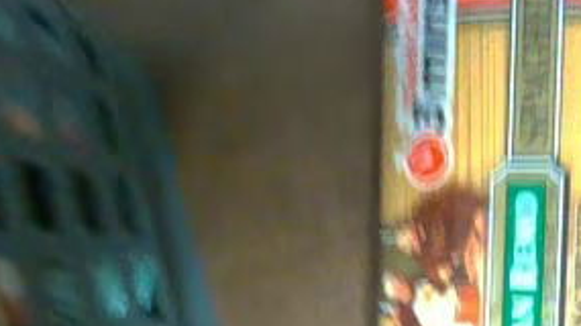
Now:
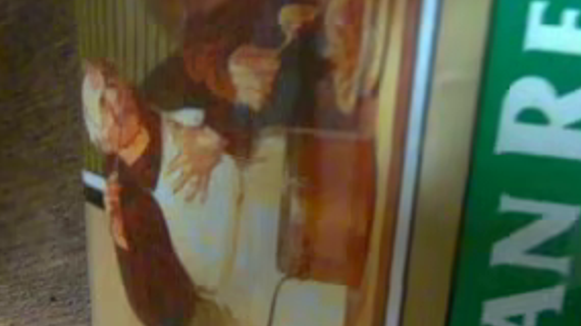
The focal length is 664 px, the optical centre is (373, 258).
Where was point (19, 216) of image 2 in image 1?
[304, 321]
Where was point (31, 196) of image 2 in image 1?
[310, 313]
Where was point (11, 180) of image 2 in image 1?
[303, 306]
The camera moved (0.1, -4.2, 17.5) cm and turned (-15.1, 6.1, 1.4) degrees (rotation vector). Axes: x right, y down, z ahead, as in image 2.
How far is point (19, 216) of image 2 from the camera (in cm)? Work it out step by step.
Match in image 1: (304, 321)
Lens distortion: small
With the camera's turn undone = (304, 321) rotated by (15.1, -6.1, -1.4) degrees = (229, 147)
Parallax in x = 229 - 19 = 210 px
Pixels from centre = 229 - 373 = -144 px
Depth = (focal length * move right - pixels from centre * move ahead) / parallax = (664 * 0.1 - (-144) * 17.5) / 210 = (66.4 - (-2520)) / 210 = 2586.4 / 210 = 12.3 cm
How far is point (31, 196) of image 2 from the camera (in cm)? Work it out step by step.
Match in image 1: (310, 313)
Lens distortion: small
With the camera's turn undone = (310, 313) rotated by (15.1, -6.1, -1.4) degrees = (235, 138)
Parallax in x = 235 - 31 = 204 px
Pixels from centre = 235 - 373 = -138 px
Depth = (focal length * move right - pixels from centre * move ahead) / parallax = (664 * 0.1 - (-138) * 17.5) / 204 = (66.4 - (-2415)) / 204 = 2481.4 / 204 = 12.2 cm
